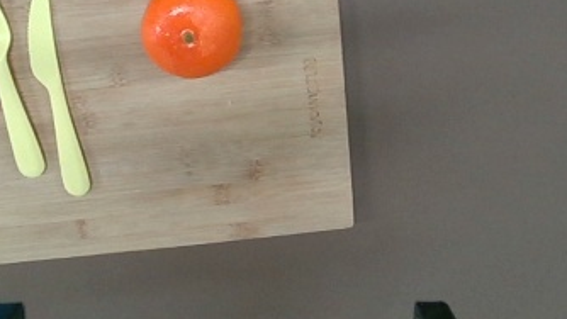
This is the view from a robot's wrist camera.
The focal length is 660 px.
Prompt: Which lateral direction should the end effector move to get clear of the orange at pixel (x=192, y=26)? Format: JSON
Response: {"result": "right"}

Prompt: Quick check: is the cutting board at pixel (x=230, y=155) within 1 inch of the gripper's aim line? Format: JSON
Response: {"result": false}

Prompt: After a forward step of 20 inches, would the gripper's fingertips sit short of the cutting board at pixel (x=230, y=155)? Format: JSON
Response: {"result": false}

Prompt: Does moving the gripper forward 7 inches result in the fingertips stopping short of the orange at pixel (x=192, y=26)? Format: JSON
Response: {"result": true}

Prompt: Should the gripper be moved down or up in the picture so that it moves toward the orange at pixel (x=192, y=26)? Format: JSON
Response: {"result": "up"}

